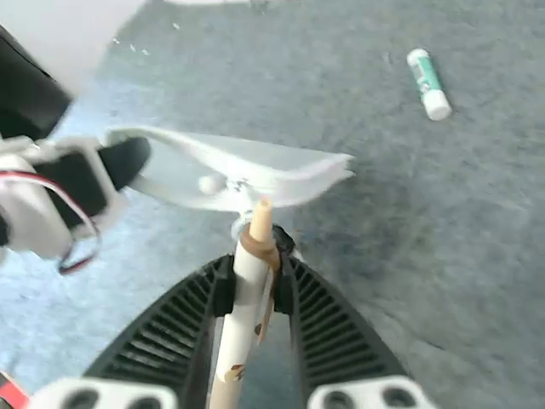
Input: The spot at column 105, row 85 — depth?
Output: around 0.746 m
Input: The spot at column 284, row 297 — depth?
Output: around 0.122 m
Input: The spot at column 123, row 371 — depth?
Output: around 0.084 m
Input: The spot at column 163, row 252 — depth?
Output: around 0.481 m
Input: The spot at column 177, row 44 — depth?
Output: around 0.710 m
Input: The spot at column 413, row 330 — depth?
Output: around 0.304 m
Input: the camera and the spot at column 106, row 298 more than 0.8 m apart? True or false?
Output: false
